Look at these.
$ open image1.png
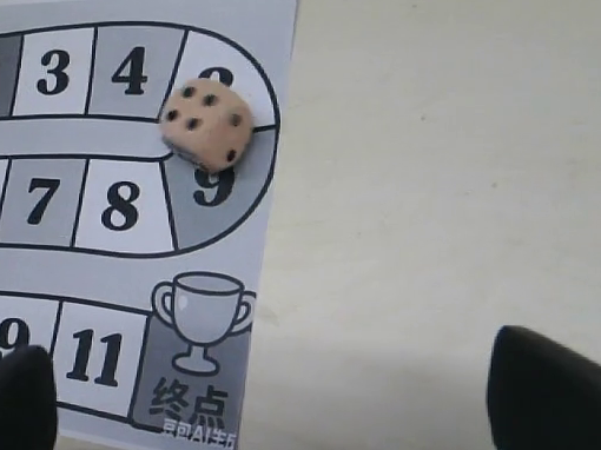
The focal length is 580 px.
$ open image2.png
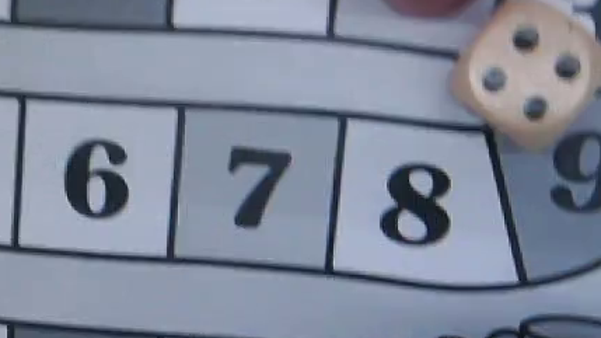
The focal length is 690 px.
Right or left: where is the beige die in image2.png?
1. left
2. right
2. right
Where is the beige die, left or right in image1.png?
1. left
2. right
1. left
